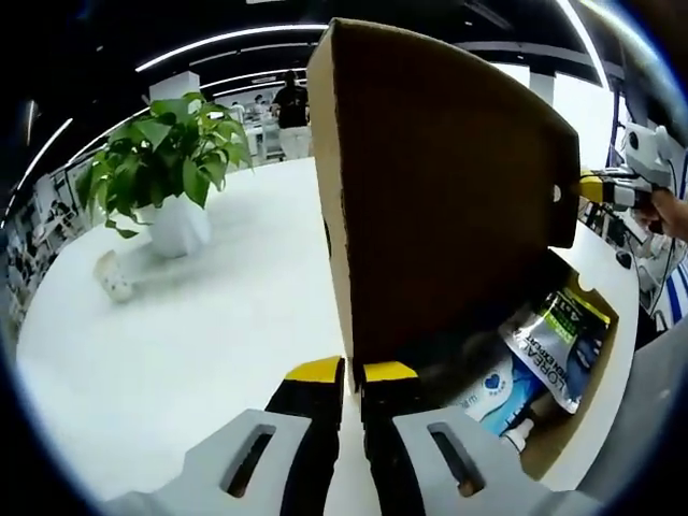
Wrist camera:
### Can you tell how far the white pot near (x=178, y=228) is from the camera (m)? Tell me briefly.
Around 0.328 m.

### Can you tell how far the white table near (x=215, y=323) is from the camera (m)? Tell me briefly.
Around 0.250 m.

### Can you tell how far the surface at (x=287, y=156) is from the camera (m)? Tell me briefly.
Around 2.583 m.

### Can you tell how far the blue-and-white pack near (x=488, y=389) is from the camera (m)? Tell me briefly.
Around 0.144 m.

